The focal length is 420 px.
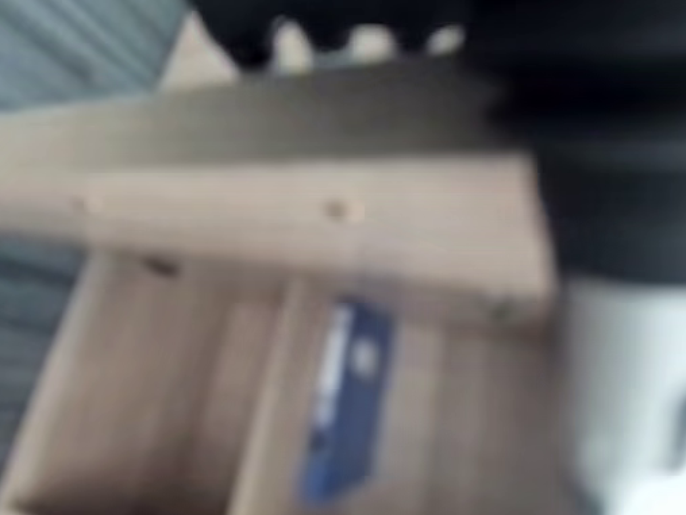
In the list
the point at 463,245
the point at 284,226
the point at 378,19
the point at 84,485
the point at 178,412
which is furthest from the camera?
the point at 178,412

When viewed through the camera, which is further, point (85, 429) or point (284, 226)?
point (85, 429)

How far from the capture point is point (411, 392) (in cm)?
63.5

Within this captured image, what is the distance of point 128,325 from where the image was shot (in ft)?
2.215

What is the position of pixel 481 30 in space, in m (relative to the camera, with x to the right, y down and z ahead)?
(0.024, -0.038, 0.076)

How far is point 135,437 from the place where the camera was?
2.229 feet

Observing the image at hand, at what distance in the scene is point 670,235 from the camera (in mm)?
70

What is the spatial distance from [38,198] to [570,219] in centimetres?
31.6

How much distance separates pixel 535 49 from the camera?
0.066m

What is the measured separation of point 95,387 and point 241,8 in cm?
67.8

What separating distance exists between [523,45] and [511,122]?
1.1cm

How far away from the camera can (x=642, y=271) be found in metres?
0.077

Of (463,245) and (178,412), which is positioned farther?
(178,412)

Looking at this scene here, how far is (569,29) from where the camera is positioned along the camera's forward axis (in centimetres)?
6.3

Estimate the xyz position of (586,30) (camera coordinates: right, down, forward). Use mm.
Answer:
(35, -32, 62)

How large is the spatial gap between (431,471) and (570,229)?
615 mm

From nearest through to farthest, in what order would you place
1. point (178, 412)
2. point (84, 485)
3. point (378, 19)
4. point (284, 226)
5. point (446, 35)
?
point (378, 19) → point (446, 35) → point (284, 226) → point (84, 485) → point (178, 412)

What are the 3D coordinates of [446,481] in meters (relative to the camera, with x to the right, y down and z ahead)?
(0.152, 0.331, 0.583)

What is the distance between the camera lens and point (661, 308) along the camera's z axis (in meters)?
0.082

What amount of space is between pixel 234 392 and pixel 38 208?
533mm

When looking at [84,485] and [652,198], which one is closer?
[652,198]

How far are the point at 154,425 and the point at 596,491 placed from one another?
71.7cm

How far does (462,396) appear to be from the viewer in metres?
0.614
